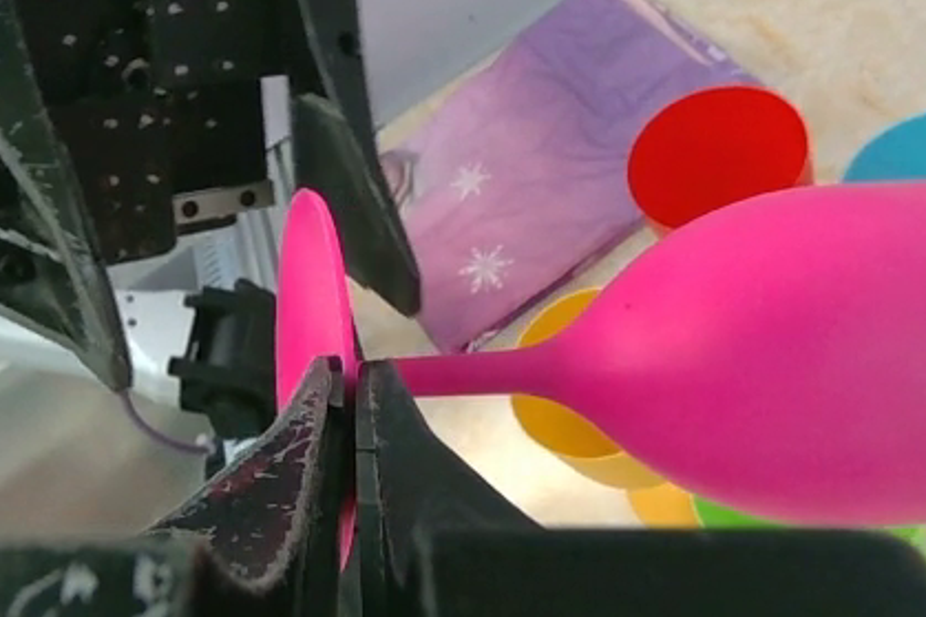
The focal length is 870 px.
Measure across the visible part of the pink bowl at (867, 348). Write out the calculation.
Physical span ≈ 6.4 cm
Opposite edges: (736, 205), (750, 512)
Apparent span = √((750 - 736)² + (512 - 205)²) = 307 px
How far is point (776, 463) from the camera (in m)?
0.165
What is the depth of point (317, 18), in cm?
24.3
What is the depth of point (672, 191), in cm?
44.3
